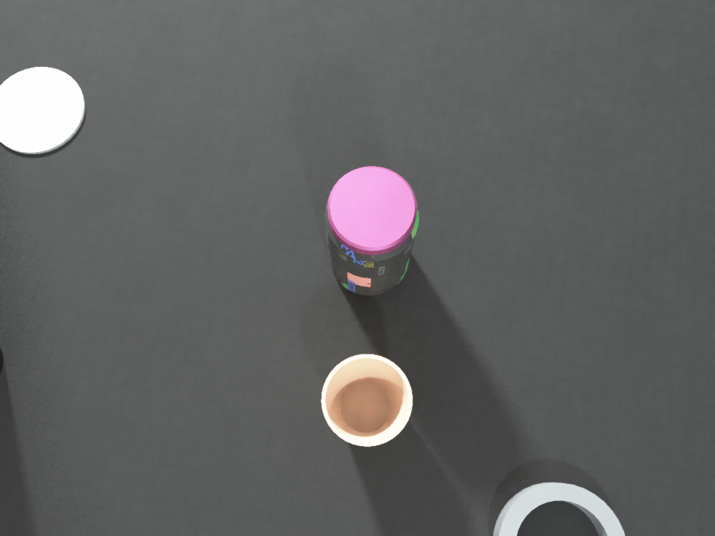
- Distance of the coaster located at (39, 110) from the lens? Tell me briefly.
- Roughly 0.692 m.
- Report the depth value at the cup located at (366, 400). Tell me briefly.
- Depth: 0.617 m.
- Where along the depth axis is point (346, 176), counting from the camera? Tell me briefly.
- Somewhere near 0.532 m.
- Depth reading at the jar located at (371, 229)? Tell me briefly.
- The jar located at (371, 229) sits about 0.521 m away.
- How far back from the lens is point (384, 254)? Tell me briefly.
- It's roughly 0.533 m from the lens.
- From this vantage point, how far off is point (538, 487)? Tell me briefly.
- Point (538, 487) sits about 0.579 m away.
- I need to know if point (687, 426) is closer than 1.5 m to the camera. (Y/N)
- Y
